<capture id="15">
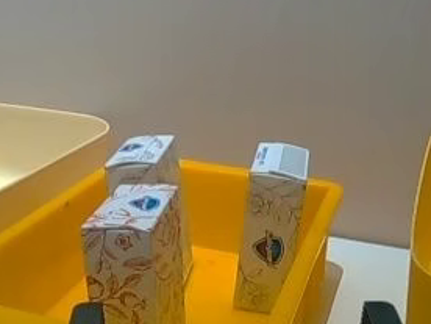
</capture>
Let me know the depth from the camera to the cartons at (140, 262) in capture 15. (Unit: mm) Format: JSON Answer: {"result_mm": 294}
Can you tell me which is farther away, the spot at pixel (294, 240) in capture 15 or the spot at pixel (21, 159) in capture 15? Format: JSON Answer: {"result": "spot at pixel (21, 159) in capture 15"}
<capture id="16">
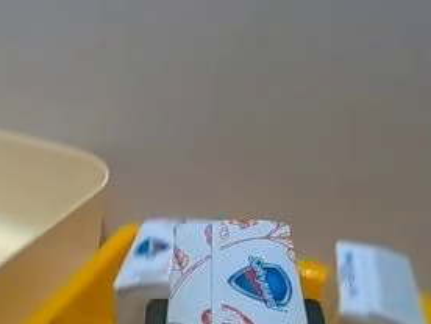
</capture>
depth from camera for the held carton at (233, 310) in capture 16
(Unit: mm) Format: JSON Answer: {"result_mm": 149}
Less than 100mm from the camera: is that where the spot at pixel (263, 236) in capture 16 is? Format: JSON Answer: {"result": false}
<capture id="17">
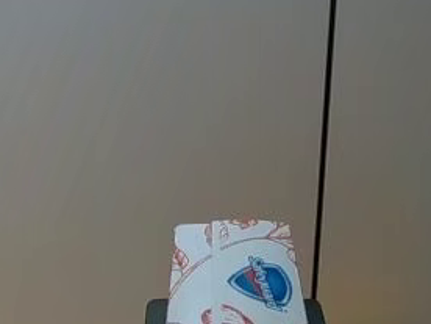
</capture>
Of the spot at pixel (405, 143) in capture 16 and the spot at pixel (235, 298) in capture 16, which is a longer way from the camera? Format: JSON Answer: {"result": "spot at pixel (405, 143) in capture 16"}
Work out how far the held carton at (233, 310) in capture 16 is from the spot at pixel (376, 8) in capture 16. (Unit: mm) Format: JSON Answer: {"result_mm": 248}
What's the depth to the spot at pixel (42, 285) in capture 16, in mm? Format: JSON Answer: {"result_mm": 333}
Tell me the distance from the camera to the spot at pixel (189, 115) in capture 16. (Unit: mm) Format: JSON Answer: {"result_mm": 404}
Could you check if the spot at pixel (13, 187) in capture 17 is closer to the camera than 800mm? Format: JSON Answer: {"result": true}
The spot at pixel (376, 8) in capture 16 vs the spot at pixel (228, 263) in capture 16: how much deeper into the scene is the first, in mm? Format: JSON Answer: {"result_mm": 188}
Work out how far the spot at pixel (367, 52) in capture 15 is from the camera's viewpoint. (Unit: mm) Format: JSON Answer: {"result_mm": 484}
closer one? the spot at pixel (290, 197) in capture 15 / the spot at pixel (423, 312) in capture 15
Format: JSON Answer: {"result": "spot at pixel (423, 312) in capture 15"}
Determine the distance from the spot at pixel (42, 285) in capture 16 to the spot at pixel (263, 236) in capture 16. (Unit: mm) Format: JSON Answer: {"result_mm": 204}
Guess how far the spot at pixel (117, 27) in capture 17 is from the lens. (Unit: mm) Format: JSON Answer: {"result_mm": 405}
